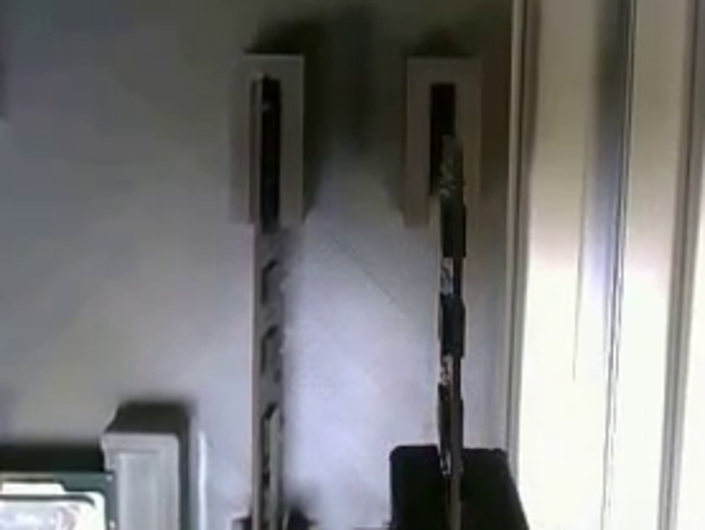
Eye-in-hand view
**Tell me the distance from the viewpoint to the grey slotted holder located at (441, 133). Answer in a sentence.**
Relative to the camera, the grey slotted holder located at (441, 133) sits at a depth of 21.8 centimeters.

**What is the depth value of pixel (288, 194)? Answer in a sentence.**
The photo places pixel (288, 194) at a depth of 20.7 centimeters.

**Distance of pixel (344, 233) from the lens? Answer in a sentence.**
The estimated depth of pixel (344, 233) from the camera is 23.0 centimeters.

